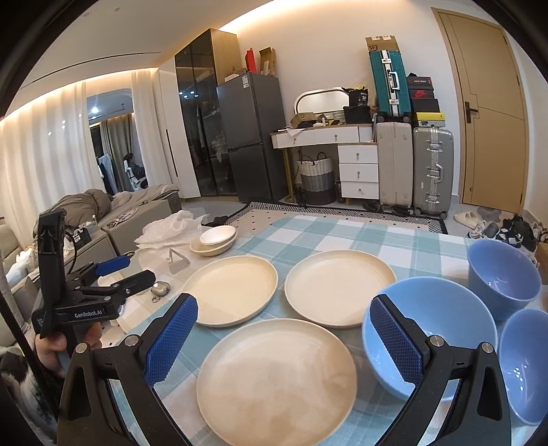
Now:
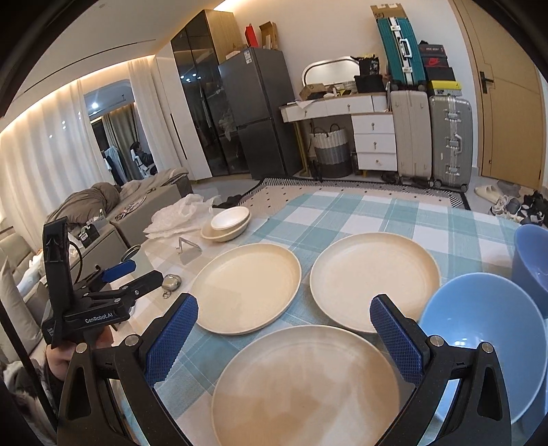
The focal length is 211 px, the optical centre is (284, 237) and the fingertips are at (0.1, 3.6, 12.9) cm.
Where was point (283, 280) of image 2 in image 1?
[262, 286]
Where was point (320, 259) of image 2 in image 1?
[295, 270]
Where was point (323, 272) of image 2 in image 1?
[297, 281]
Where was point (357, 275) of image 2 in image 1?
[326, 284]
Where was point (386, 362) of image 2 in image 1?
[347, 349]
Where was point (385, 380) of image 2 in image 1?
[346, 367]
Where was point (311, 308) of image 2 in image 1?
[285, 309]
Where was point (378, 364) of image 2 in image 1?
[340, 352]
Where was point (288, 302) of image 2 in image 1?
[266, 301]
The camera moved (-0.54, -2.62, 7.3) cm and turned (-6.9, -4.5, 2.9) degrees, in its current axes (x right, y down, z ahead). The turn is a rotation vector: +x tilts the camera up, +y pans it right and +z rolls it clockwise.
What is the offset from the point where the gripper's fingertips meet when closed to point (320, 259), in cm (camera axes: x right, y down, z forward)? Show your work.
Match in image 1: (295, 270)
Lens distortion: small
With the camera's turn undone = (295, 270) rotated by (6.9, 4.5, -2.9) degrees = (313, 243)
Shift in y = 243 - 259 = -16 px
Pixels from centre = 243 - 237 = 6 px
Depth = (focal length * move down - pixels from centre * move ahead) / shift = (211 * (-2.62) - 6 * 7.3) / (-16) = (-552.82 - 43.8) / (-16) = -596.62 / (-16) = 37.3 cm
Right of the camera ≈ 6.6 cm
Down from the camera ≈ 3.9 cm
From the fingertips = (right, down, depth) - fingertips = (6.6, 3.9, 37.3) - (0.1, 3.6, 12.9) = (6.5, 0.3, 24.4) cm
Between the fingers? no
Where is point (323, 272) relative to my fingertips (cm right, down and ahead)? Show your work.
Match in image 1: (297, 281)
Lens distortion: small
With the camera's turn undone = (297, 281) rotated by (6.9, 4.5, -2.9) degrees = (315, 254)
Shift in y = 254 - 272 = -18 px
Pixels from centre = 254 - 237 = 17 px
Depth = (focal length * move down - pixels from centre * move ahead) / shift = (211 * (-2.62) - 17 * 7.3) / (-18) = (-552.82 - 124.1) / (-18) = -676.92 / (-18) = 37.6 cm
Right of the camera ≈ 7.2 cm
Down from the camera ≈ 6.4 cm
From the fingertips = (right, down, depth) - fingertips = (7.2, 6.4, 37.6) - (0.1, 3.6, 12.9) = (7.1, 2.8, 24.7) cm
Between the fingers? no
